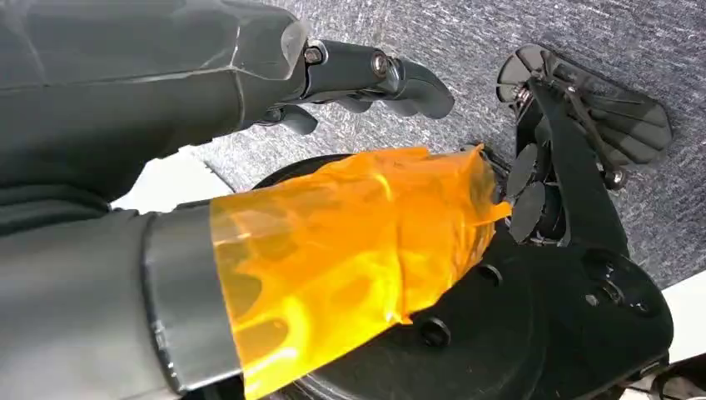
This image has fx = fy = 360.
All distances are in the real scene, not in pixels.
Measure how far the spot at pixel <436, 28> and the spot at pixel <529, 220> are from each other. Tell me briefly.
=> Approximately 45.3 cm.
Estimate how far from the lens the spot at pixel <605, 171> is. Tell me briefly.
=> It's roughly 32.9 cm from the lens.
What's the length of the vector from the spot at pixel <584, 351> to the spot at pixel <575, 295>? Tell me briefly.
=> Around 3.5 cm, point to point.
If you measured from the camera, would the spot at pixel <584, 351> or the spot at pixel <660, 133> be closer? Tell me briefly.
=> The spot at pixel <584, 351> is closer.
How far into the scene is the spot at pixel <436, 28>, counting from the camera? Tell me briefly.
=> 62.0 cm or so.
